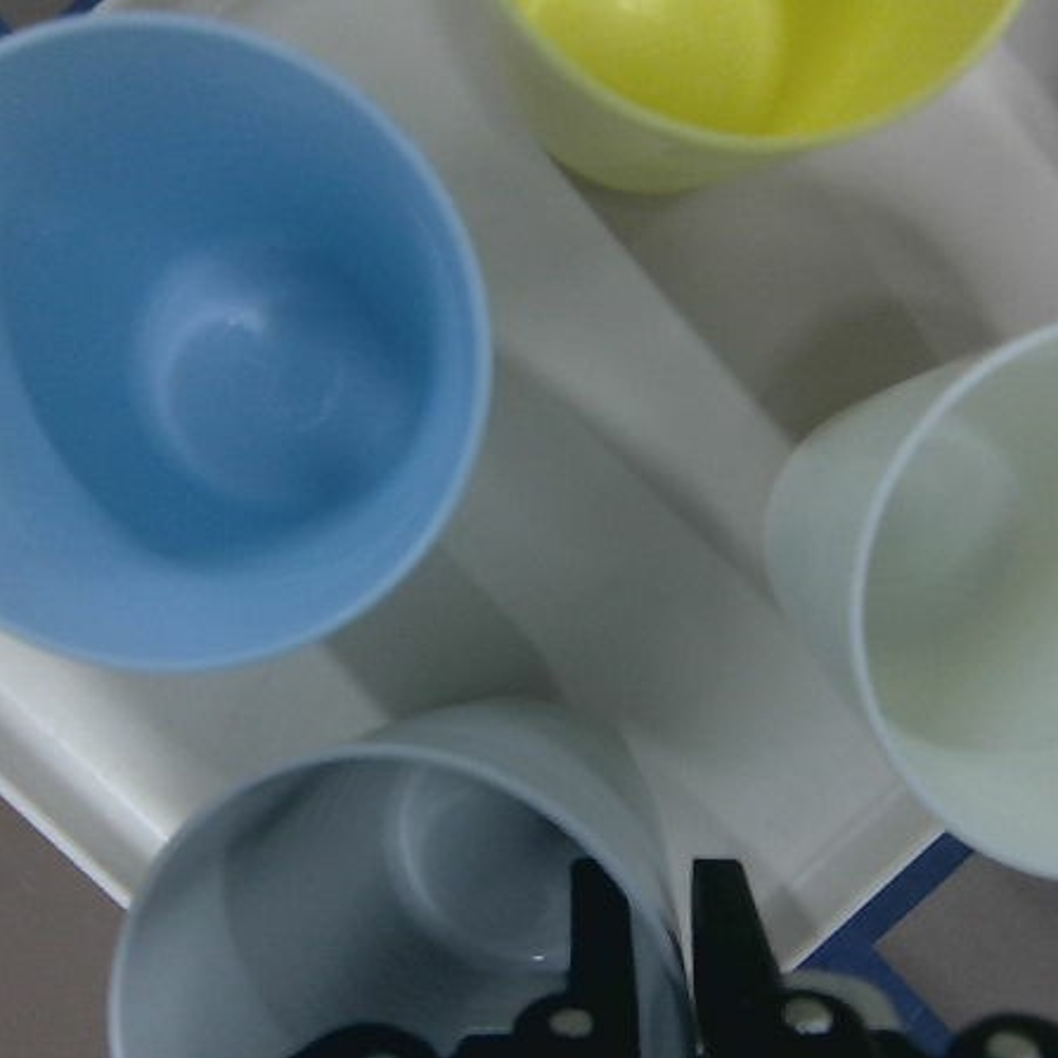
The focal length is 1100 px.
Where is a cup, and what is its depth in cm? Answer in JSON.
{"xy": [157, 358], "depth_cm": 19.6}
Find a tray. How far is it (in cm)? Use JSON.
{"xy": [678, 334], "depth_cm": 21.5}
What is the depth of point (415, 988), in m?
0.205
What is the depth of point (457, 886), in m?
0.222
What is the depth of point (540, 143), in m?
0.204
